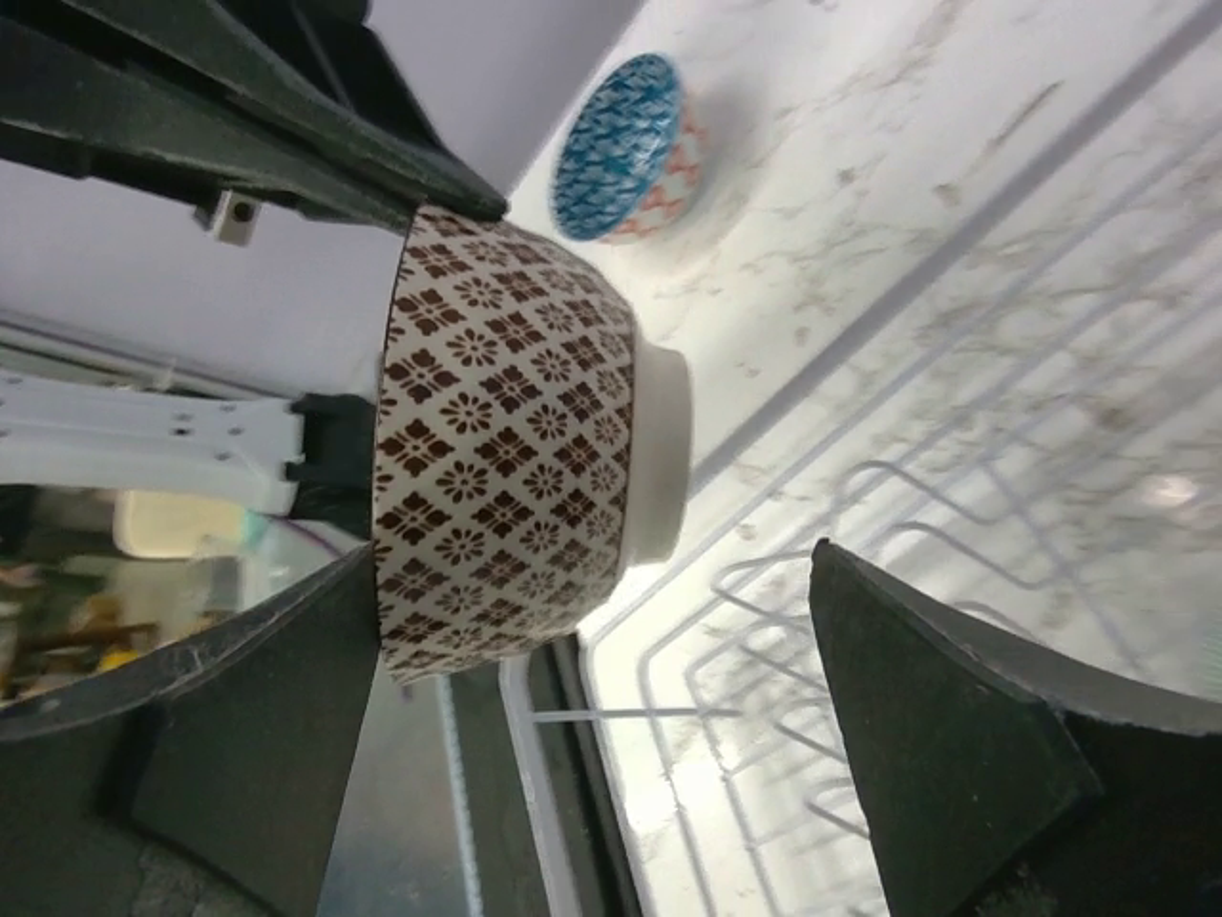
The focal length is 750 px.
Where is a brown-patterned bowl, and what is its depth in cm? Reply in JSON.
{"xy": [531, 459], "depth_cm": 13.8}
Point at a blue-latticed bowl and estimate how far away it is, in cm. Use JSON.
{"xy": [625, 176], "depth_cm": 49.4}
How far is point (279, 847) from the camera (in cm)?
10.0
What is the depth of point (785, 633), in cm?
35.3
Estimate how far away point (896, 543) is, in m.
0.320
